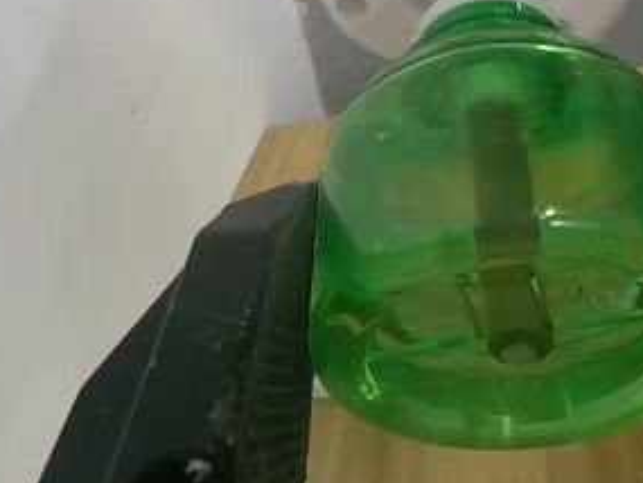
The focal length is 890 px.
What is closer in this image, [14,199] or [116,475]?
[116,475]

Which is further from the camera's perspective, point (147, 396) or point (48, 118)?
point (48, 118)

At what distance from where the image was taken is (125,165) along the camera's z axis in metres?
0.425

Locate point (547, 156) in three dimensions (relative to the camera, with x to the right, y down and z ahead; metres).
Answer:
(0.021, -0.008, 0.081)

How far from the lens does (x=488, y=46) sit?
0.301ft

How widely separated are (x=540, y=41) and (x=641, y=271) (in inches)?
1.13

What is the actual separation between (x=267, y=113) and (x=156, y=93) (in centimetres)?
16.8

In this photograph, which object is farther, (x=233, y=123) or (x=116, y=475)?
(x=233, y=123)

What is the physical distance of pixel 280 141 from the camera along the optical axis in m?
0.597

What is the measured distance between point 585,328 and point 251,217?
34 mm

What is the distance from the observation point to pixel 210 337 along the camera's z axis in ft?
0.230

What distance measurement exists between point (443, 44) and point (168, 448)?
0.175ft

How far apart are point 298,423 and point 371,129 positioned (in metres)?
0.030

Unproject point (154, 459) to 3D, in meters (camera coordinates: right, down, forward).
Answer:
(-0.011, 0.014, 0.062)

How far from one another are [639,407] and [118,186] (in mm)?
353

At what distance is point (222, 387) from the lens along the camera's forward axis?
0.215 ft

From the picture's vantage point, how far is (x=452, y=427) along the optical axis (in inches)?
3.67

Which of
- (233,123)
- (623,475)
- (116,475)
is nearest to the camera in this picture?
(116,475)

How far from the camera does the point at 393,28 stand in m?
0.144

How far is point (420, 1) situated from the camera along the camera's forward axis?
0.140m

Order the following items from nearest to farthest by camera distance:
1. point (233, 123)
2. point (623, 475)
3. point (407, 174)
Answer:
1. point (407, 174)
2. point (623, 475)
3. point (233, 123)

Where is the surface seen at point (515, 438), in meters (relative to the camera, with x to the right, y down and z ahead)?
(0.020, 0.020, 0.093)

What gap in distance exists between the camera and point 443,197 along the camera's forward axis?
0.267 feet
